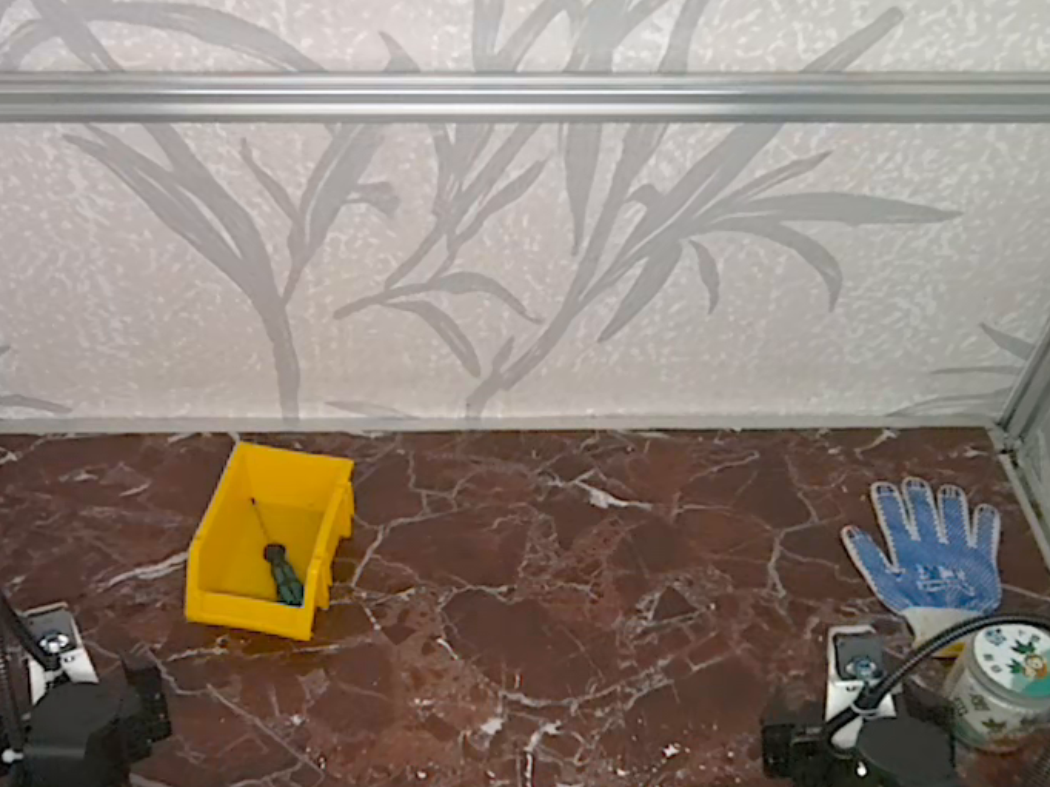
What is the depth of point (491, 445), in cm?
122.6
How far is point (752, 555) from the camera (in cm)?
113.4
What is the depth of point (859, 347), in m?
1.218
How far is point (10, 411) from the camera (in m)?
1.265
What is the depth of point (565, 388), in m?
1.248
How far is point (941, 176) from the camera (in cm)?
105.6
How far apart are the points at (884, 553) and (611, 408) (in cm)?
32.9
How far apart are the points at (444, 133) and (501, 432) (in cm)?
34.7
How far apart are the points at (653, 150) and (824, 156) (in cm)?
15.8
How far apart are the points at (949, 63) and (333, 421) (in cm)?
68.6
